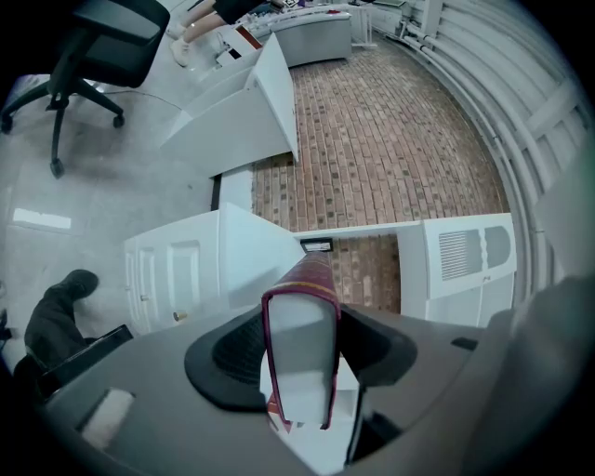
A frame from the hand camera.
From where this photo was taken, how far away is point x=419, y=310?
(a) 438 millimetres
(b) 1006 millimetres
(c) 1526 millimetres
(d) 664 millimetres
a
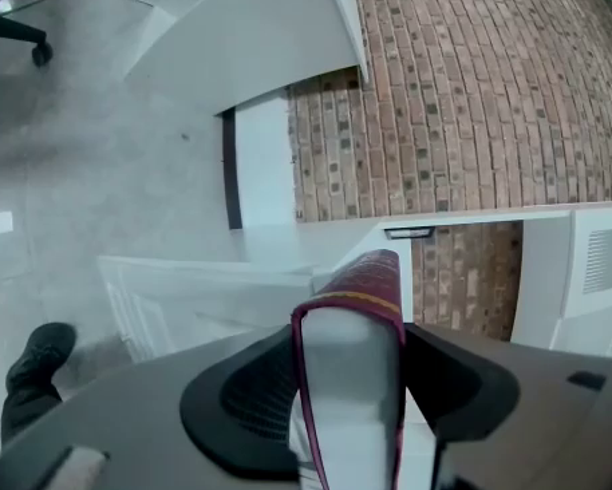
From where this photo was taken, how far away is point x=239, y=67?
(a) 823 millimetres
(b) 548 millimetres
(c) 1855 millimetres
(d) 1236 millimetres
b
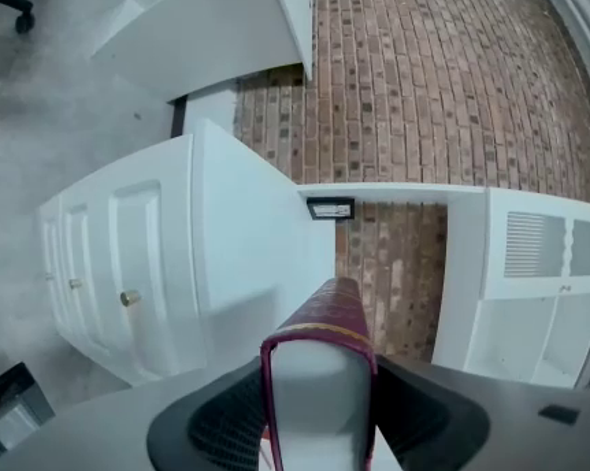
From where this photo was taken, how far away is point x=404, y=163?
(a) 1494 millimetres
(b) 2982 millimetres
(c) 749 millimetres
c
